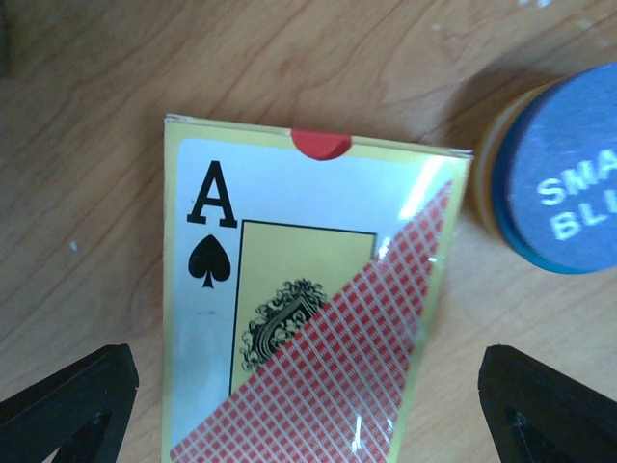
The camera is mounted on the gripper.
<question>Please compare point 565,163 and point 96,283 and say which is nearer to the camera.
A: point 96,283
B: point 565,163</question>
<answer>B</answer>
